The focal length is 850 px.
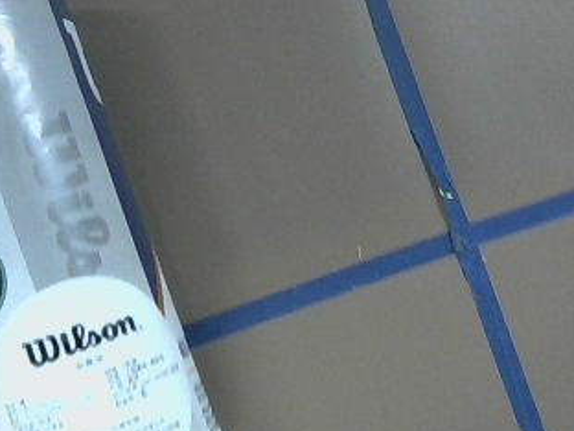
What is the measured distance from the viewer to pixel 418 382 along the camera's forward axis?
35.1cm

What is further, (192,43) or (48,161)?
(192,43)

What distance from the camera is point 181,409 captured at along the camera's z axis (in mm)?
270

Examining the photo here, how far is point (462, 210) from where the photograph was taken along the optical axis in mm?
359

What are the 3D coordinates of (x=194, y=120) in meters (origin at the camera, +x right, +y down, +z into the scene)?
(-0.037, -0.038, 0.341)

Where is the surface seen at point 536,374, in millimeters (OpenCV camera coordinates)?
(103, 66, 360)

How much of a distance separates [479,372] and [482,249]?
0.051 meters

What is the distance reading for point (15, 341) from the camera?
0.255 metres

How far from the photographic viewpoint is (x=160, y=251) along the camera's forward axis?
336mm

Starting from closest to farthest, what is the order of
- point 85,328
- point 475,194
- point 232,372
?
1. point 85,328
2. point 232,372
3. point 475,194

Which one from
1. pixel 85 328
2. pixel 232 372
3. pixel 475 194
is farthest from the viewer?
pixel 475 194

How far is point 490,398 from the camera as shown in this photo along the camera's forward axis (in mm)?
356

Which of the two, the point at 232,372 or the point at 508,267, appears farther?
the point at 508,267

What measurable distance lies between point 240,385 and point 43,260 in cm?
11.2

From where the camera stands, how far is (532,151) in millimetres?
366

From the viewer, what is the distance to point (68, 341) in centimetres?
25.6

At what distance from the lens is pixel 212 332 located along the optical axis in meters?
0.337

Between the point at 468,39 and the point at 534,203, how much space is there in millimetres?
75

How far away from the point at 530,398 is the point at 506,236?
67mm

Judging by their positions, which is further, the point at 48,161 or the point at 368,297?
the point at 368,297

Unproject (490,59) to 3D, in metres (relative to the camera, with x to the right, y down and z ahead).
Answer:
(0.086, -0.066, 0.365)

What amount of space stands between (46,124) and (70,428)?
93mm

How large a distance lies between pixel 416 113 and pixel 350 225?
0.181 ft
